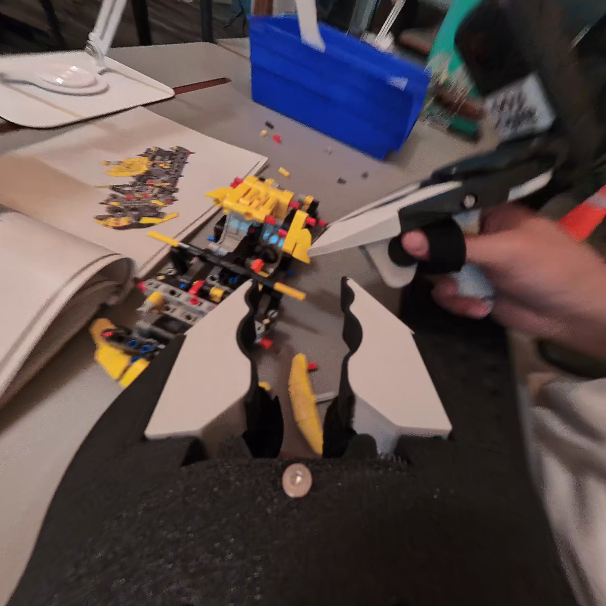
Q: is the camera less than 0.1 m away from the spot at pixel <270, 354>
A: no
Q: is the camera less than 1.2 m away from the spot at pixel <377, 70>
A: yes
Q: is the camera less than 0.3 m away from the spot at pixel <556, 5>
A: yes
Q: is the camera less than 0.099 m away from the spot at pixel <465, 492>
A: yes
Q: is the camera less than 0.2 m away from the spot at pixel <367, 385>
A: yes
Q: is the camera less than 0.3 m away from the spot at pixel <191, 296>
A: yes
